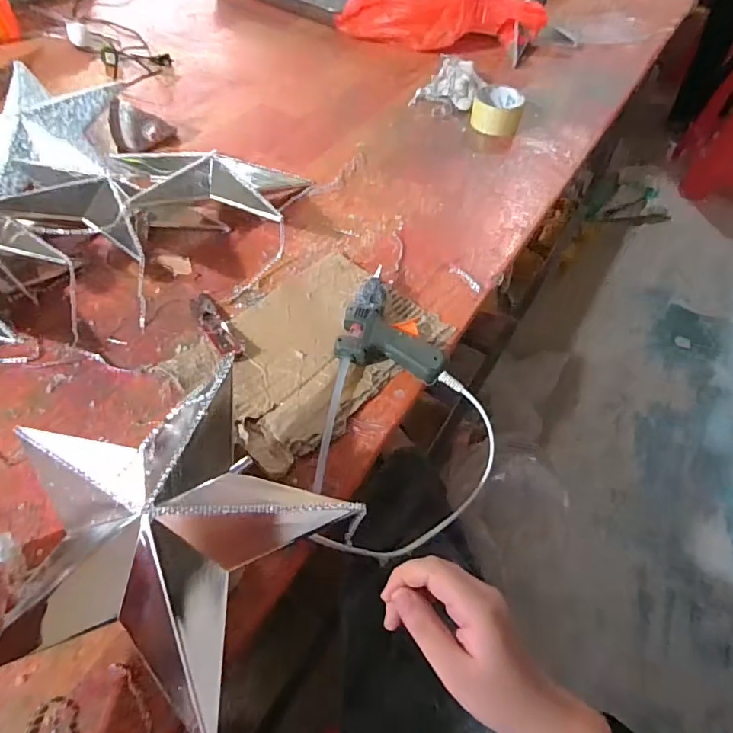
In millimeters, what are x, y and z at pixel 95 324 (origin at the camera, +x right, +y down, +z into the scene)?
(-305, -47, 554)

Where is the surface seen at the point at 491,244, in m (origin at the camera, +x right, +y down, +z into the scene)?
(0.163, -0.159, 0.642)

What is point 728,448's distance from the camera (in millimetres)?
1266

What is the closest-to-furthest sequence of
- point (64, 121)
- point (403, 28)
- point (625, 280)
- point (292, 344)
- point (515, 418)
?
point (292, 344) < point (64, 121) < point (403, 28) < point (515, 418) < point (625, 280)

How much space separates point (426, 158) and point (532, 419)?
682 mm

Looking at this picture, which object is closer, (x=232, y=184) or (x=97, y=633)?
(x=97, y=633)

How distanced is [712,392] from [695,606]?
1.921 ft

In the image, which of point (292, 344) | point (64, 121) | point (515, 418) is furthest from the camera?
point (515, 418)

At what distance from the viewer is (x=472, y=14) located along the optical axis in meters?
0.948

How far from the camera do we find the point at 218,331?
54.1 centimetres

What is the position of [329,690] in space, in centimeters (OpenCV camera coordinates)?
(-7.6, 66.6, 101.0)

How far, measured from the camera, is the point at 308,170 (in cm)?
73.7

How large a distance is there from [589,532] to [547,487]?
12.82 inches

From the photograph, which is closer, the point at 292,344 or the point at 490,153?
the point at 292,344

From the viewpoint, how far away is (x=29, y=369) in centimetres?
51.3

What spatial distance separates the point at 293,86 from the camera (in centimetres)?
92.3

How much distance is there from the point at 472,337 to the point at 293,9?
36.92 inches

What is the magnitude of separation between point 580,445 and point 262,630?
84.9cm

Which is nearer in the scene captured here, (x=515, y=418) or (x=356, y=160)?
(x=356, y=160)

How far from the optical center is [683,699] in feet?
3.193

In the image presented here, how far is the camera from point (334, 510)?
36.2cm

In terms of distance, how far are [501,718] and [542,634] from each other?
21.74 inches

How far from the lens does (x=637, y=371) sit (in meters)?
1.432
